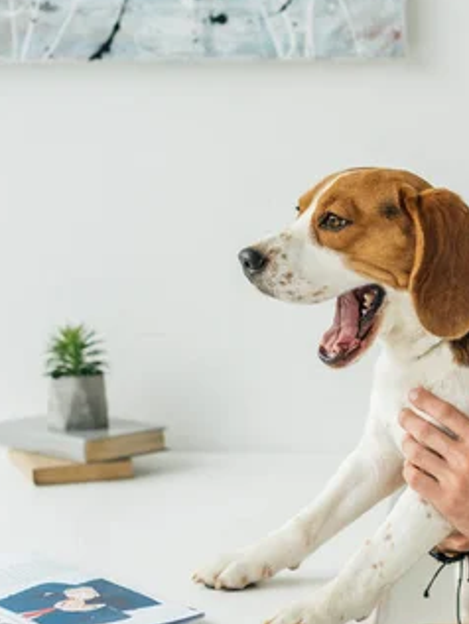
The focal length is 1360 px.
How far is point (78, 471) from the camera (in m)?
2.012
